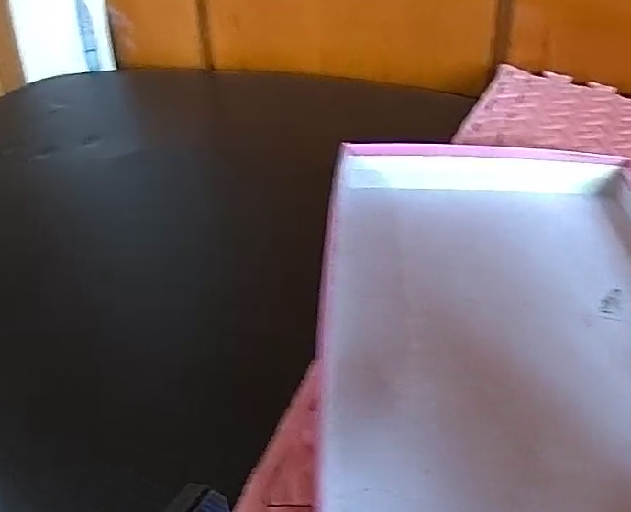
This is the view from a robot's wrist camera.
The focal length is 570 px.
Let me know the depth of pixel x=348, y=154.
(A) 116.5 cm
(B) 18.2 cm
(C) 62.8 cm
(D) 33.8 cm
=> (D) 33.8 cm
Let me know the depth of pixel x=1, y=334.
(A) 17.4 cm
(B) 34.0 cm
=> (B) 34.0 cm
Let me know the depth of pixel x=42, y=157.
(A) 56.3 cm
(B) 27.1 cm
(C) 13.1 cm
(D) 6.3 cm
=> (A) 56.3 cm
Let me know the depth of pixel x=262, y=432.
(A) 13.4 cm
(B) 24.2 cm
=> (B) 24.2 cm
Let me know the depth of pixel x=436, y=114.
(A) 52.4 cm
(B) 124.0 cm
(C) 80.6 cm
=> (A) 52.4 cm
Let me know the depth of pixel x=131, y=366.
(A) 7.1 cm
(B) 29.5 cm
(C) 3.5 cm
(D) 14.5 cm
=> (B) 29.5 cm
